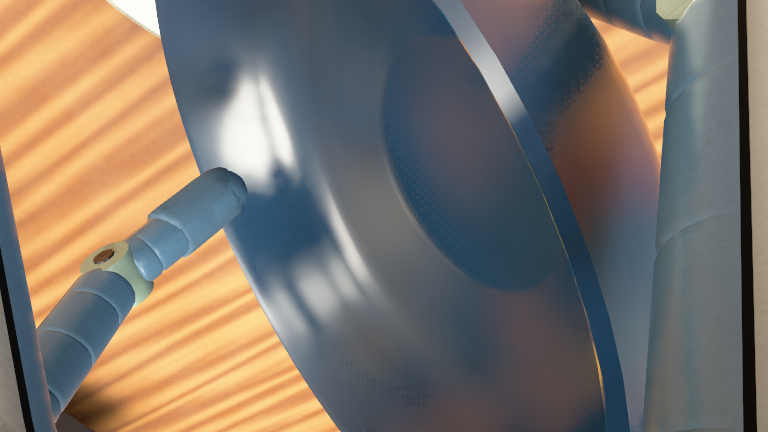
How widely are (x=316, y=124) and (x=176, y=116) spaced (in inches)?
5.29

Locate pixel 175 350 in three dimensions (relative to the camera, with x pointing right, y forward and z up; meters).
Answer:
(-0.131, 0.399, -0.085)

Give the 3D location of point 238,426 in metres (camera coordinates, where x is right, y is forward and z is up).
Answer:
(-0.101, 0.442, -0.146)

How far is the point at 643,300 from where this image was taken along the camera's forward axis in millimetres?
82

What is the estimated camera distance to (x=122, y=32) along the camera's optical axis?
28.6 centimetres

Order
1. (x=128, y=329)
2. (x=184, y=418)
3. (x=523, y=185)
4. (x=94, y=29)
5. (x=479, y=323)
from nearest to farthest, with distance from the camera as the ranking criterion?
1. (x=523, y=185)
2. (x=479, y=323)
3. (x=94, y=29)
4. (x=128, y=329)
5. (x=184, y=418)

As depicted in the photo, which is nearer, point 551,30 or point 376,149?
point 551,30

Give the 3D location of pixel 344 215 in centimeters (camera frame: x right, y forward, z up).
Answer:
(-1.3, 21.4, 0.0)

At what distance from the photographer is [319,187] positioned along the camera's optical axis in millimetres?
215

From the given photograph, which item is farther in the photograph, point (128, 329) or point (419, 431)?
point (128, 329)

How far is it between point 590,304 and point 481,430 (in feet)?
0.368

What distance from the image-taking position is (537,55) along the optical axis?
0.252ft

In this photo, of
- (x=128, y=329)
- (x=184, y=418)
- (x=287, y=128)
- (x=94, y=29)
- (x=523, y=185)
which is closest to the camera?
(x=523, y=185)

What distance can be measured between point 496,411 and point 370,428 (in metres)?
0.042

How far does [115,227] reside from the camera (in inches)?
13.62

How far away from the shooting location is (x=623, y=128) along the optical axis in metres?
0.086

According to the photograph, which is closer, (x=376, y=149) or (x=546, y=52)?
(x=546, y=52)

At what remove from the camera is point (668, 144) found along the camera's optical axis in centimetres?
6.2

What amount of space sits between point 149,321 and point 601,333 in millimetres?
356

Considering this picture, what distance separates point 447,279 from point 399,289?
0.022 meters

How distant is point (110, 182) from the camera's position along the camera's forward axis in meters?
0.330

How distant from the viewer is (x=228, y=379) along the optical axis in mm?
415

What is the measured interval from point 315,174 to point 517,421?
3.97 inches
